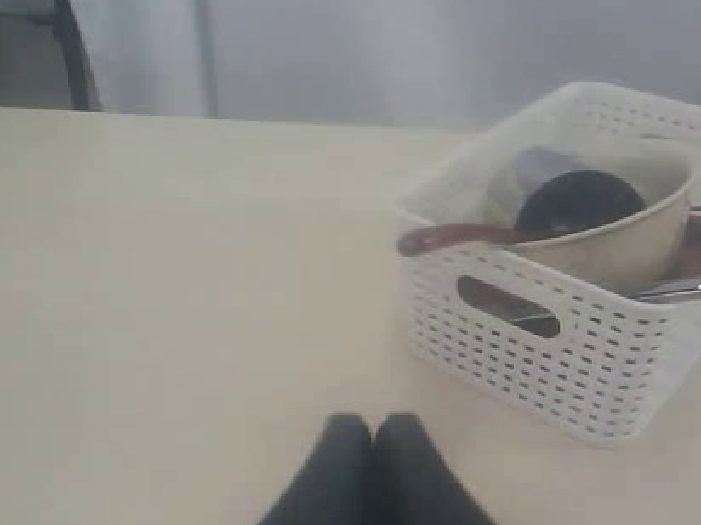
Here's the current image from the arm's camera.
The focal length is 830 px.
(1) From the camera, how far is the basket at (x=567, y=355), in centimetres?
Solution: 37.5 centimetres
(2) Measure the spot at (x=28, y=496) to the basket at (x=567, y=355), straight line. I need it in centimetres.
Solution: 24.5 centimetres
(3) distance from camera to the spot at (x=679, y=14), in centimetres?
Solution: 84.1 centimetres
(4) Let me know the depth of the spot at (x=91, y=384). I need it in centimetres.
Solution: 43.2 centimetres
(5) Is the spot at (x=147, y=231) out past 25 centimetres from the camera? Yes or no?
Solution: yes
(6) Distance of the spot at (x=356, y=500) relative to the spot at (x=679, y=14), in centimetres?
Solution: 86.6 centimetres
(7) Which of these is closer to the viewer: the spot at (x=356, y=500) or the spot at (x=290, y=442)?
Solution: the spot at (x=356, y=500)
(8) How much distance lies between the spot at (x=91, y=384) and the spot at (x=116, y=155), point to point, in centimetres?
Solution: 27.6 centimetres
